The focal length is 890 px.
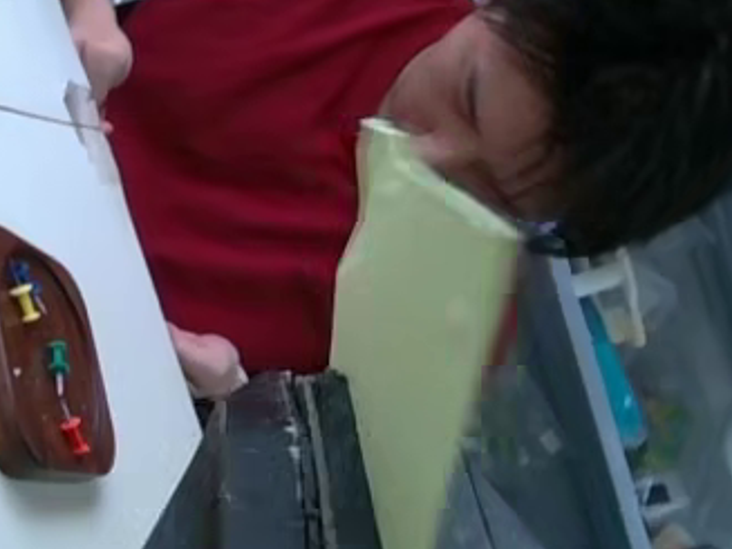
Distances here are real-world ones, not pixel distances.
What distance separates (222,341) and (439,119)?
26.1cm

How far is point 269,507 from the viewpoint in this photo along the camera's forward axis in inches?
2.66

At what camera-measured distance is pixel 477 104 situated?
0.68 meters

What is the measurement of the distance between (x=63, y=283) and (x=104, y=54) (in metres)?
0.45

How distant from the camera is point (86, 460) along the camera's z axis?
0.30 meters

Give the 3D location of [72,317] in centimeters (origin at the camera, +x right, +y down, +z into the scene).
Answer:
(-11.6, 1.7, 33.8)

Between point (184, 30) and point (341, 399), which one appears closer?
point (341, 399)

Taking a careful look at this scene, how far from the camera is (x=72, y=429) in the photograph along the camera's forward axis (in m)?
0.29

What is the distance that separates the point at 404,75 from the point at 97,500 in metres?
0.54

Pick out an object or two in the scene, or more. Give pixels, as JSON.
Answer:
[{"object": "light-green paper note", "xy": [419, 352]}]

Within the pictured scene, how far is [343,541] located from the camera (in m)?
0.07

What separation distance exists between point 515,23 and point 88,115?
0.31 meters

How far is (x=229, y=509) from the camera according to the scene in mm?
67

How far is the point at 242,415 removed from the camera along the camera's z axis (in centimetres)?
7.8

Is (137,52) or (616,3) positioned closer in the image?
(616,3)

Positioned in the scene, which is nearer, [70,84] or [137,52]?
[70,84]

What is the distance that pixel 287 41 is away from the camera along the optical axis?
2.634 ft

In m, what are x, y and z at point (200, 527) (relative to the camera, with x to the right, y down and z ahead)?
(-0.013, 0.020, 0.067)
